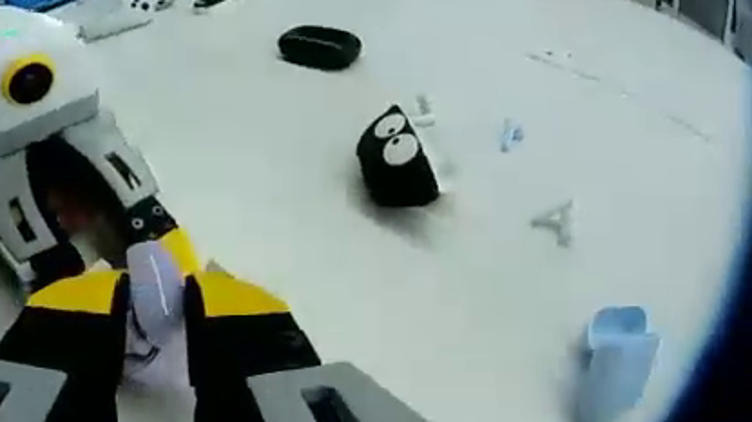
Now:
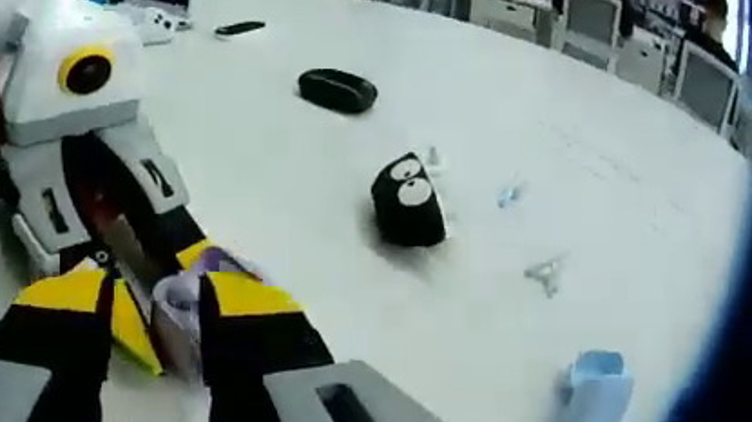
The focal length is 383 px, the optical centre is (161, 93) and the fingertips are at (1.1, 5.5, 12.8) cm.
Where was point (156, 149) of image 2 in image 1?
[121, 141]
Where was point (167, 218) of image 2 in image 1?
[136, 210]
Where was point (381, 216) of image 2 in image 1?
[368, 178]
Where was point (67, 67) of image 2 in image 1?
[8, 81]
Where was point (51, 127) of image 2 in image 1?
[8, 139]
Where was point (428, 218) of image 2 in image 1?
[418, 175]
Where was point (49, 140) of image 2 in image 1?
[14, 151]
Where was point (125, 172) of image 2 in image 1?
[93, 170]
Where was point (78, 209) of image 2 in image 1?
[44, 214]
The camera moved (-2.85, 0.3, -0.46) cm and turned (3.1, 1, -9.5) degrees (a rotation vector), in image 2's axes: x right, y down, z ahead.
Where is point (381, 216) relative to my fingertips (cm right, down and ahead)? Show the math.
Match in image 1: (368, 178)
Lens distortion: too large to triangulate
Depth by eye ≈ 19.2 cm
Right of the camera ≈ 13.1 cm
Down from the camera ≈ 7.3 cm
Offset = (right, down, depth) − fingertips = (13.1, 7.3, 19.2) − (1.1, 5.5, 12.8) = (12.0, 1.8, 6.4) cm
Between the fingers? no
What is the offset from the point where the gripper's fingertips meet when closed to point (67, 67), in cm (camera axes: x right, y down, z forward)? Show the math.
Match in image 1: (8, 81)
Lens distortion: too large to triangulate
Depth by eye ≈ 16.8 cm
Right of the camera = (x − centre x) × depth ÷ focal length = (67 − 161) × 16.8 ÷ 383 = -4.1 cm
Down from the camera = (y − centre y) × depth ÷ focal length = (67 − 93) × 16.8 ÷ 383 = -1.1 cm
Offset = (right, down, depth) − fingertips = (-4.1, -1.1, 16.8) − (1.1, 5.5, 12.8) = (-5.2, -6.6, 4.0) cm
Between the fingers? no
